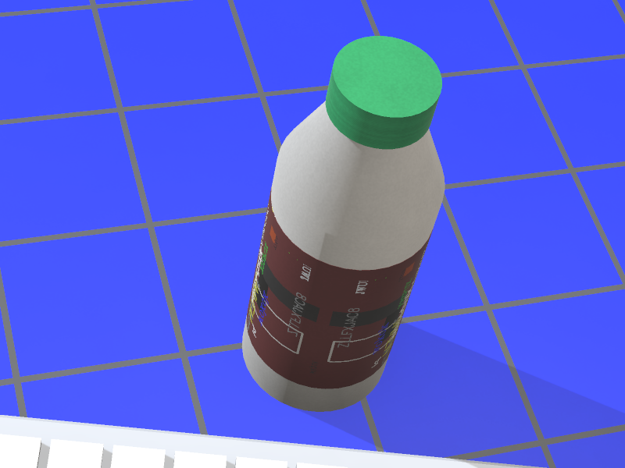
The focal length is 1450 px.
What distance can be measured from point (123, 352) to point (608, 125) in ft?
0.73

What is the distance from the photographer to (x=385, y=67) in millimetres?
394

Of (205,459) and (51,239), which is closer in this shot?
(205,459)

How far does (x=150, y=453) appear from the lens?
0.45 m

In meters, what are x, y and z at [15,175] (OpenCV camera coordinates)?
(-0.108, -0.021, 0.526)

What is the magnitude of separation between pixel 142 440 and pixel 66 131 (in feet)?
0.46

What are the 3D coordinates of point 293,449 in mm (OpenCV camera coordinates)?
(-6, 68, 459)

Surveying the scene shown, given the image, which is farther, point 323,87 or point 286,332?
point 323,87

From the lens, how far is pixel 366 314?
441 millimetres

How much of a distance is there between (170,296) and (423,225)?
0.12 m

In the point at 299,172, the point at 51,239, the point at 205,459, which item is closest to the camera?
the point at 299,172

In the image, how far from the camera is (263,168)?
54.5 cm

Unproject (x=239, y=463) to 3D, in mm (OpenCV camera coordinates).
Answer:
(-23, 71, 450)

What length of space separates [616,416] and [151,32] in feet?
0.77

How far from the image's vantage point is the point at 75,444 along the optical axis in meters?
0.45

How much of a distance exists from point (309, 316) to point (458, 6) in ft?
0.72

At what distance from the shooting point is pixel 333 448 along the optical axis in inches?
18.22

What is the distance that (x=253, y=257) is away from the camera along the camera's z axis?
519mm

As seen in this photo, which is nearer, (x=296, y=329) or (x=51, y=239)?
(x=296, y=329)

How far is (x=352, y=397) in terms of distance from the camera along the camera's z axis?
483mm

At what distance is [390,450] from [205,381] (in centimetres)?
6.6

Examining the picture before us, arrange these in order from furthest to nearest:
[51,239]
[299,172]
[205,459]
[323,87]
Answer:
[323,87], [51,239], [205,459], [299,172]

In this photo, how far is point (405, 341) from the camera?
1.664ft
